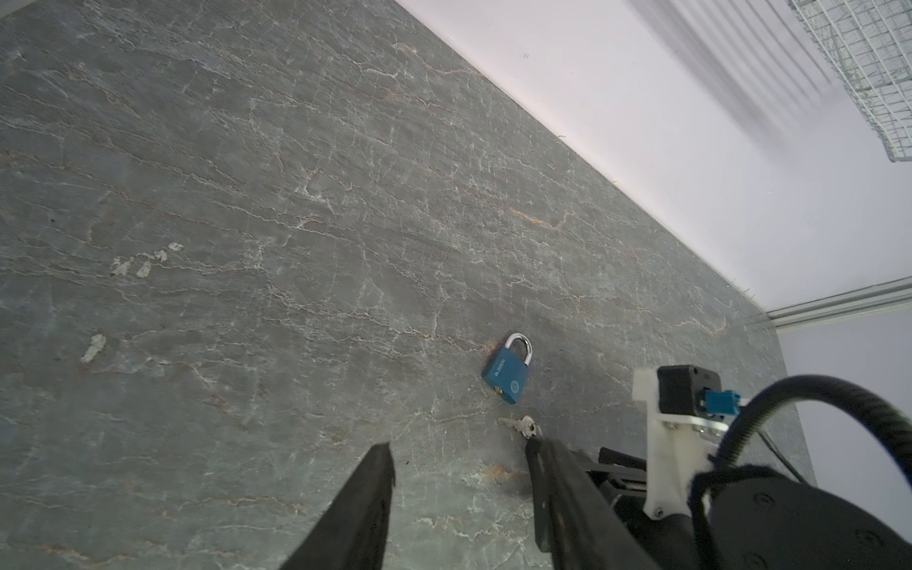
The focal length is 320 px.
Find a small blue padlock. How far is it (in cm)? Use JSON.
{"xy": [505, 375], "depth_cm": 29.4}
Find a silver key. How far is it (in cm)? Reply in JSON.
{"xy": [524, 426], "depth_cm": 30.2}
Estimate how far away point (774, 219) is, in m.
0.572
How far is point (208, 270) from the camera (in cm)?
22.1
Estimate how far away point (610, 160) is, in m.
0.551
